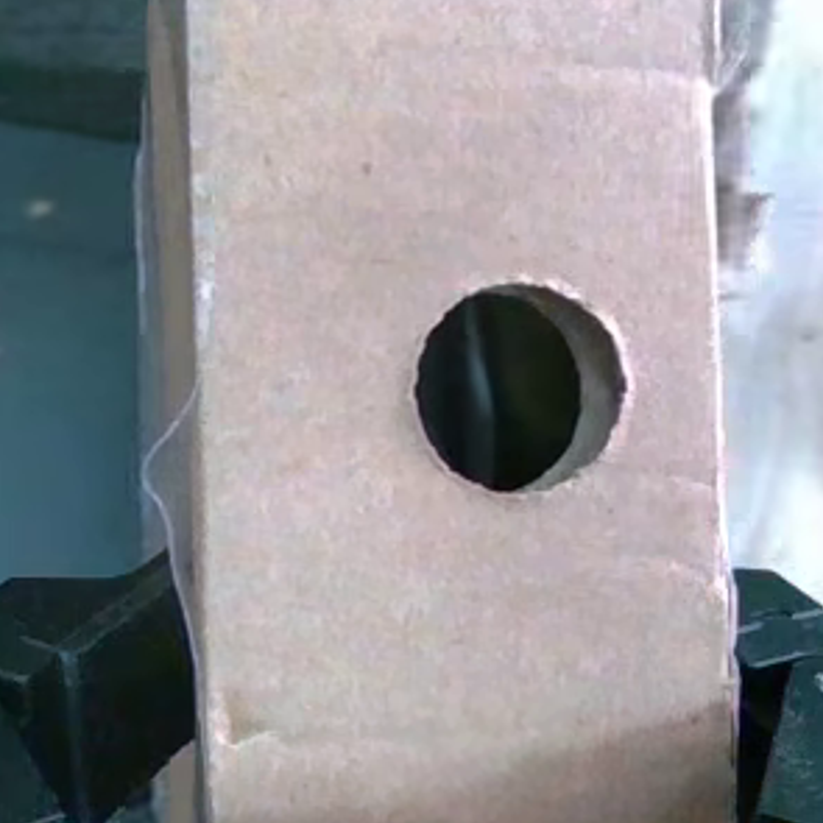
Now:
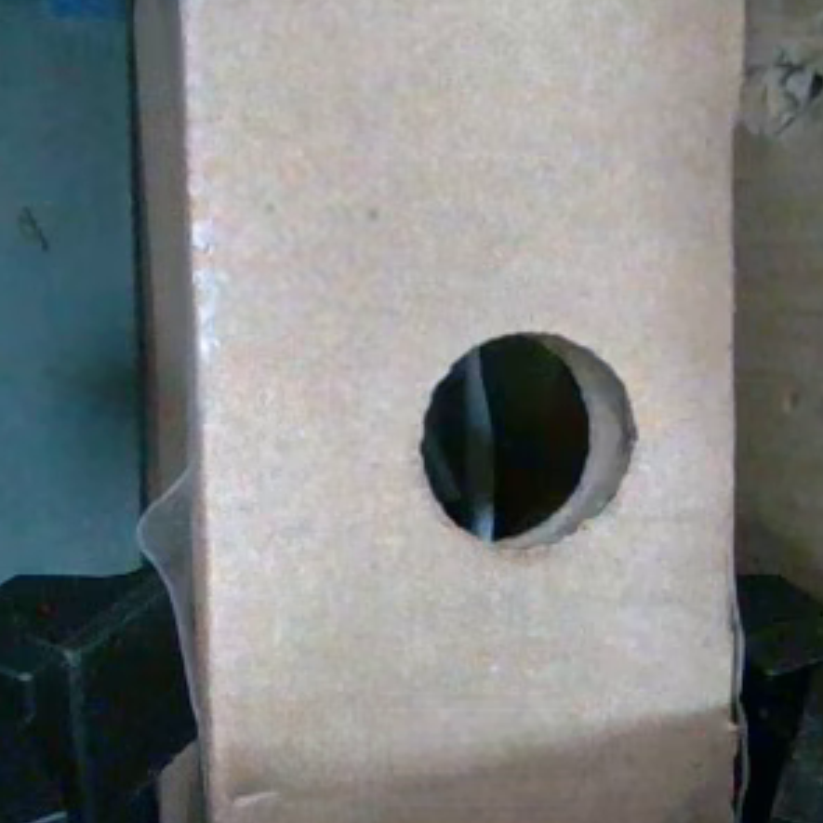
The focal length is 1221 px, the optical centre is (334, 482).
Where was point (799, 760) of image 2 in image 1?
on the gripper
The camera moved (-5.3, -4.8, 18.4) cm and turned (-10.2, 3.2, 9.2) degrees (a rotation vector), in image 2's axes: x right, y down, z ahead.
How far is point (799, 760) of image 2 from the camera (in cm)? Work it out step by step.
In image 1: it moves with the camera, so can't triangulate
Estimated depth ≈ 10.3 cm
